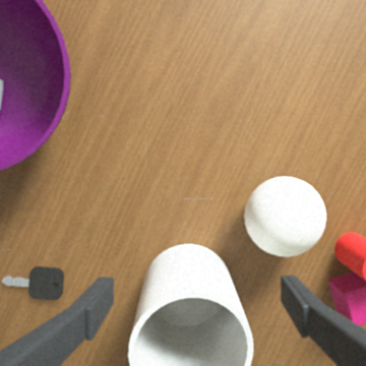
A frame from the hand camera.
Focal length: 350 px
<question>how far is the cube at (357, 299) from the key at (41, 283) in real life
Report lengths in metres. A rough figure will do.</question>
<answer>0.24 metres</answer>
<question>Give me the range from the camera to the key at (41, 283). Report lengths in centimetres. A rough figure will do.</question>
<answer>27 centimetres</answer>
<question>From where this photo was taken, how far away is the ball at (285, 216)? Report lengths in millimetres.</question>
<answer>218 millimetres</answer>
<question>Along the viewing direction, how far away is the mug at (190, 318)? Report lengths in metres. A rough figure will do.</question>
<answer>0.28 metres</answer>
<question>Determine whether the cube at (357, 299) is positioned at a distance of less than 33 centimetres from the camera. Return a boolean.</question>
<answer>true</answer>
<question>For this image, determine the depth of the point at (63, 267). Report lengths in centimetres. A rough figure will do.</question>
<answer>28 centimetres</answer>
